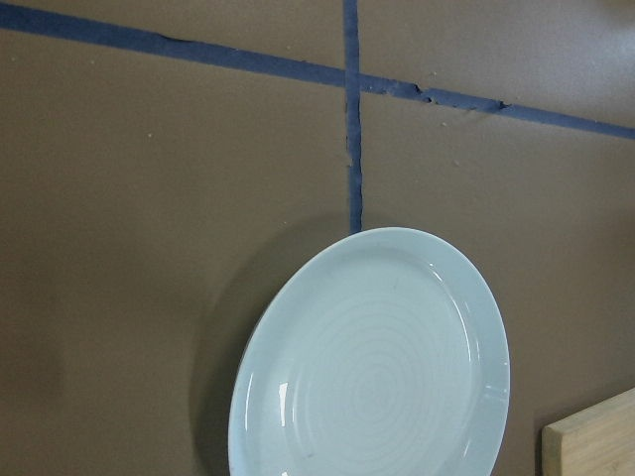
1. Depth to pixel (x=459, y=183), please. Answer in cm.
30 centimetres
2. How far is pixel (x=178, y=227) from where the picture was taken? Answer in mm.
208 millimetres
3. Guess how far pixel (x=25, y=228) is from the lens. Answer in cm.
18 centimetres
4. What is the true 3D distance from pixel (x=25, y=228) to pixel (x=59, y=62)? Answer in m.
0.07 metres
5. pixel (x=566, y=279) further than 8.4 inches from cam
yes
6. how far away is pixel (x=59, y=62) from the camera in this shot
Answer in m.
0.18 metres
